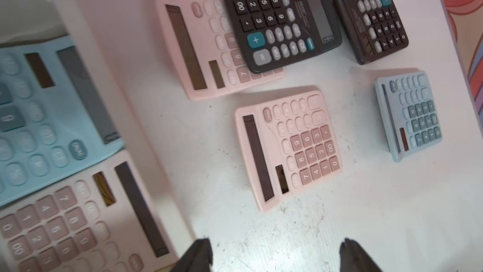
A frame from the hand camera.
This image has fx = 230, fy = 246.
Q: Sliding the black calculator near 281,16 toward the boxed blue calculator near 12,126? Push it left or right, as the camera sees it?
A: Left.
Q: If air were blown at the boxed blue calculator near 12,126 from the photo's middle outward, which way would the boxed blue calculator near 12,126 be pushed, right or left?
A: Left.
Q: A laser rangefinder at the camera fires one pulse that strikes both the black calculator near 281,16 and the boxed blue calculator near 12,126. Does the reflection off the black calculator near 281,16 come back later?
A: Yes.
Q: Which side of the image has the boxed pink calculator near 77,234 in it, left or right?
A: Left.
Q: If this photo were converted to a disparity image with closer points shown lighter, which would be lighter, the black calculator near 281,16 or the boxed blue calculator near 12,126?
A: The boxed blue calculator.
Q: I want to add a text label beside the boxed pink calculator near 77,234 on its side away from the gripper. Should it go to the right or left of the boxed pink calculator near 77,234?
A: Left.
